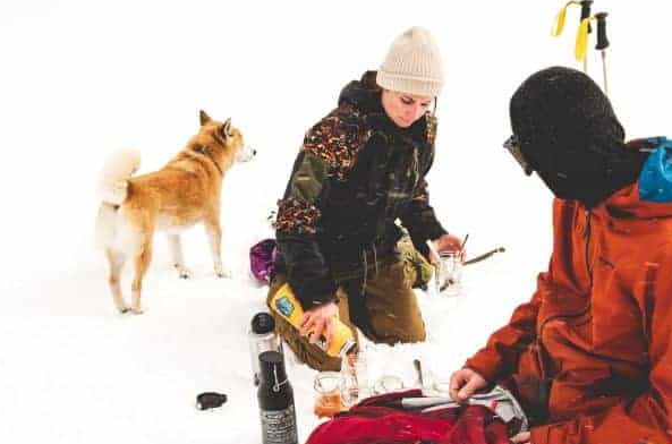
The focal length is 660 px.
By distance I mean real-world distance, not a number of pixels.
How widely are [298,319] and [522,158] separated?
147 centimetres

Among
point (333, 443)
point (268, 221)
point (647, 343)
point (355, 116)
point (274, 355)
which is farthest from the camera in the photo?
point (268, 221)

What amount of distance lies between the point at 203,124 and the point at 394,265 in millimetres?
1909

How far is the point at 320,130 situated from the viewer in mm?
2843

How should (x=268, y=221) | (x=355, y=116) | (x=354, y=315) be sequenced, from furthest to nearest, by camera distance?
(x=268, y=221), (x=354, y=315), (x=355, y=116)

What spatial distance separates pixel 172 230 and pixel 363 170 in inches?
59.5

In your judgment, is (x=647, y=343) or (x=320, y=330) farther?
(x=320, y=330)

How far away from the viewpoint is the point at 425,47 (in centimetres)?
263

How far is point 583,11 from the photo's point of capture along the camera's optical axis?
382 cm

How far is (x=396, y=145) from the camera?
9.72ft

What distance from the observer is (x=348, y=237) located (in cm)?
319

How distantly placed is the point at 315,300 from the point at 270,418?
21.6 inches

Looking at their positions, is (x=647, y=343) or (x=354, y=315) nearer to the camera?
(x=647, y=343)

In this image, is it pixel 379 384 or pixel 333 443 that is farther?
pixel 379 384

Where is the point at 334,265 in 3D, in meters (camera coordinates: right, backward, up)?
(-0.01, -3.24, -0.21)

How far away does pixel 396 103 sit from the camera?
2.78 meters

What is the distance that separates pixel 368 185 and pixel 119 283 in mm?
1586

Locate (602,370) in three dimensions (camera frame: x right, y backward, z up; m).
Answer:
(0.69, -1.68, -0.39)

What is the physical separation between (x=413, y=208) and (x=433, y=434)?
1.66 m

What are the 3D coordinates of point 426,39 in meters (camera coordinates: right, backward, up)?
(0.37, -2.67, 0.74)

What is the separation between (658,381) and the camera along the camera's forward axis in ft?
4.74

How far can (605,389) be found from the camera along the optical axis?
169 centimetres

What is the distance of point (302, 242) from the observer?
2836mm
